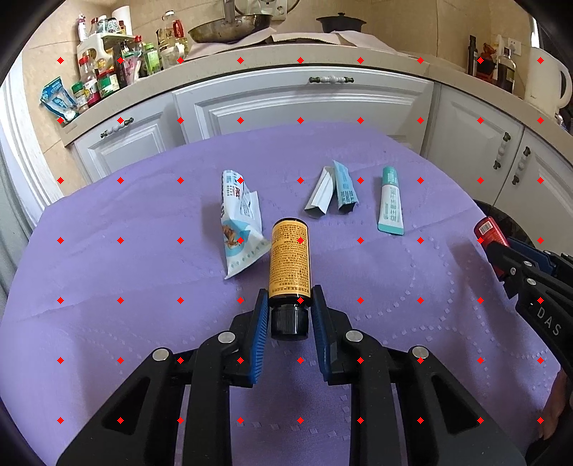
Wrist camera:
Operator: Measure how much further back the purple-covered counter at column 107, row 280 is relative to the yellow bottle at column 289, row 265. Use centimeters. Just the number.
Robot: 3.8
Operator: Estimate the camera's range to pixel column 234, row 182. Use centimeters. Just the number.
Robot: 17.5
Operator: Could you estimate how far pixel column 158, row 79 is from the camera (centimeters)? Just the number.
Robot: 36.6
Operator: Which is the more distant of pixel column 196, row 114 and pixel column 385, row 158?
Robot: pixel column 196, row 114
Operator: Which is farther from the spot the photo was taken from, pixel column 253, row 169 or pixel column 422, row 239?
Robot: pixel column 253, row 169
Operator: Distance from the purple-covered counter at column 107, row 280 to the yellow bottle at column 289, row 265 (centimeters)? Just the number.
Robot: 18.1
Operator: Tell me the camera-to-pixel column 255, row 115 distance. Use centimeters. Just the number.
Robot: 48.6
